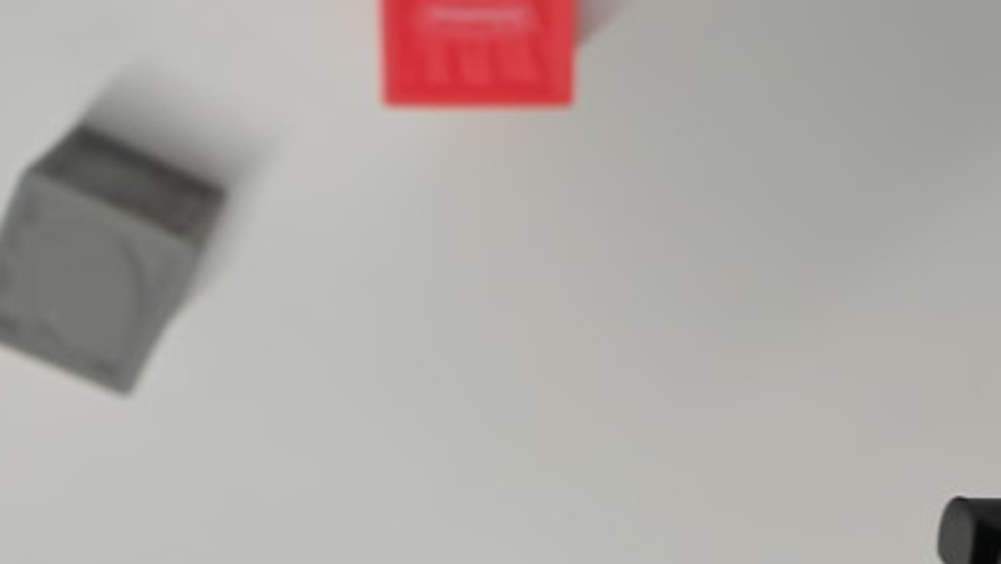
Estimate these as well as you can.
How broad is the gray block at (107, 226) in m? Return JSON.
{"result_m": 0.055}
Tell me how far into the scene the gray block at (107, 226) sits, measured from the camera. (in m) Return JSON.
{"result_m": 0.371}
